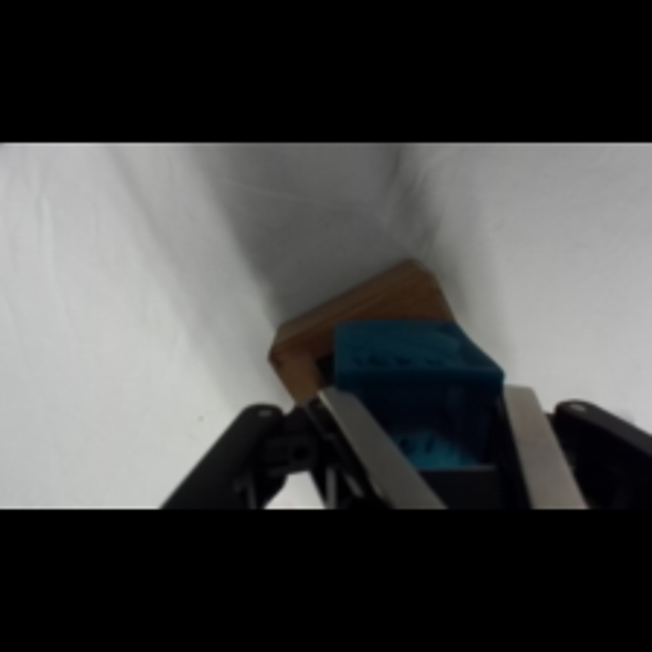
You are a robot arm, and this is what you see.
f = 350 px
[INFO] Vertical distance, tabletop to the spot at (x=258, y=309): 0 mm
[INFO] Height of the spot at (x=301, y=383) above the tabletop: 38 mm
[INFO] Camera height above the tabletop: 191 mm
